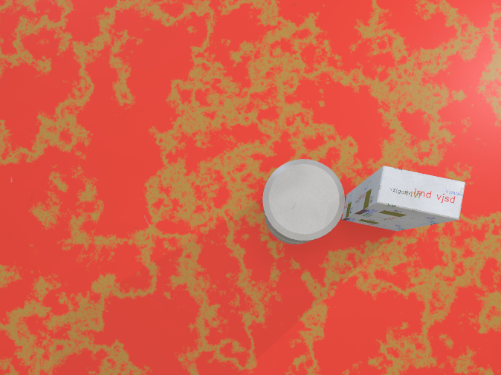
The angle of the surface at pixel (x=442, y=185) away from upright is 90°.
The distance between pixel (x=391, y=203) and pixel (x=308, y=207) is 0.053m.
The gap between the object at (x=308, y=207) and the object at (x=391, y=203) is 0.015m.
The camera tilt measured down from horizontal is 83°.
